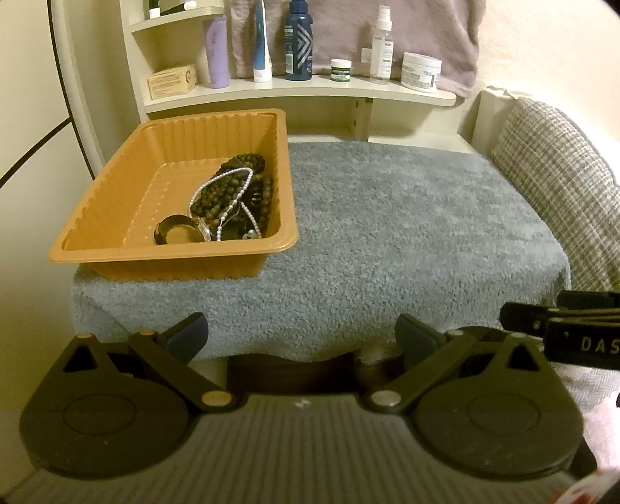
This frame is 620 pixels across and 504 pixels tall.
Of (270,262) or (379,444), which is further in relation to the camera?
(270,262)

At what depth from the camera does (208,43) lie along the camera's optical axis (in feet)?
1.047

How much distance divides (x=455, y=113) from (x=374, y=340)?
482mm

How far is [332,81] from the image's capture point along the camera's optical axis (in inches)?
14.99

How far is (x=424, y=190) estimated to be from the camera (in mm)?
340

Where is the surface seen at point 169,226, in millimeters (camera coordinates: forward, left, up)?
(274, 138, 18)

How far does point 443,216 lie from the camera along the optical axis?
0.305 meters

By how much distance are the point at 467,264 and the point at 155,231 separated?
31.4cm

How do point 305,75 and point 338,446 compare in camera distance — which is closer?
point 338,446

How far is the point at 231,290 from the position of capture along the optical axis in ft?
0.777

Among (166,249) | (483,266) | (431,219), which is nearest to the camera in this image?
(166,249)

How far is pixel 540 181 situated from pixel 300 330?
399mm

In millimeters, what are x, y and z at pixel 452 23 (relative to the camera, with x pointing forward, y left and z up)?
(324, -248, 368)

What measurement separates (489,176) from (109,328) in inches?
21.39

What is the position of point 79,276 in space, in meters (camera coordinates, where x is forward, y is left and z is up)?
(0.240, 0.242, -0.034)

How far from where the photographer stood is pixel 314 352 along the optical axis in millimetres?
223

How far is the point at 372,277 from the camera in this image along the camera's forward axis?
245 mm

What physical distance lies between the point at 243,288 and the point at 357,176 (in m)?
0.210

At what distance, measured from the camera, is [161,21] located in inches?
10.02

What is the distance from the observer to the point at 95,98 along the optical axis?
0.380m

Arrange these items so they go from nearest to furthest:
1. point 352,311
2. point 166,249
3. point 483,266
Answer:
1. point 166,249
2. point 352,311
3. point 483,266

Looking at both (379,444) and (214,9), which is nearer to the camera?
(379,444)

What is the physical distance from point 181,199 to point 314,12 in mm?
336
